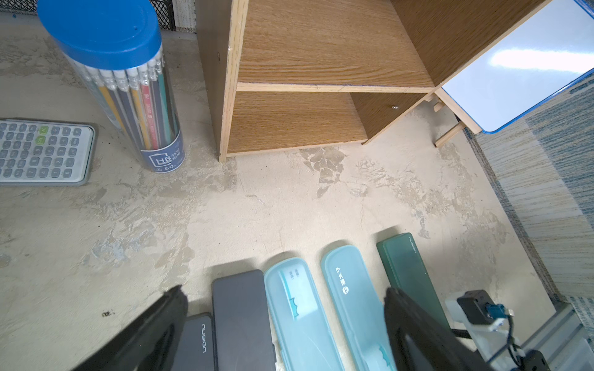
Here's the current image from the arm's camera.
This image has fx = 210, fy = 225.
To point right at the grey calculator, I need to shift 31 centimetres to the left and 0 centimetres up.
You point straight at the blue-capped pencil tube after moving 14 centimetres to the left and 7 centimetres up.
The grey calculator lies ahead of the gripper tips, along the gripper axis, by 19 centimetres.
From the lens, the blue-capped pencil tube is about 17 centimetres away.
